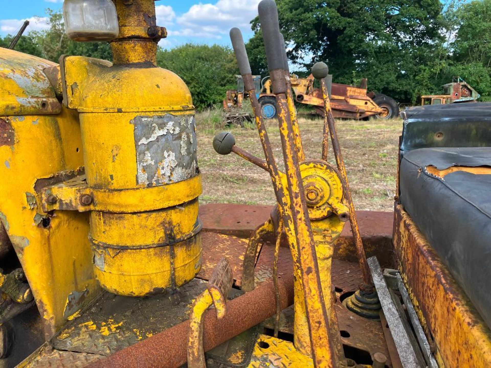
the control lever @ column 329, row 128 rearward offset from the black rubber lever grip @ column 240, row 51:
0.39 metres
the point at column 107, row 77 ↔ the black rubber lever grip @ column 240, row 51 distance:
0.39 metres
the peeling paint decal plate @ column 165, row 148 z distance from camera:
1.56 metres
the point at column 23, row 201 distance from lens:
1.55 metres
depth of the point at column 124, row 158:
1.52 metres
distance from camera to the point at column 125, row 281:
1.60 metres
